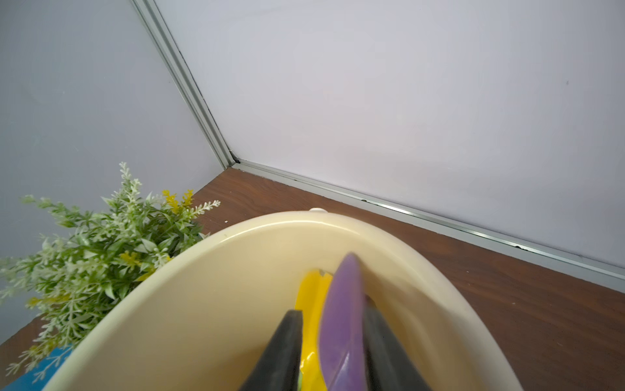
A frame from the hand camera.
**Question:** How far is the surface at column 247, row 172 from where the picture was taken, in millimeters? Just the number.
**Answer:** 595

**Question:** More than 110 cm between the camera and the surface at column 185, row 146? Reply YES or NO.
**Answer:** NO

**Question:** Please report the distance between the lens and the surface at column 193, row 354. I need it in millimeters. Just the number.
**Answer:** 149

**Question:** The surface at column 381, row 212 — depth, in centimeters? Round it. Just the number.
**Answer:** 41

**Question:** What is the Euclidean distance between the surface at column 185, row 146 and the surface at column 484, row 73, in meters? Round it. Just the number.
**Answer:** 0.59

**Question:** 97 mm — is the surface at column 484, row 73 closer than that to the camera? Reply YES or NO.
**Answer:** NO

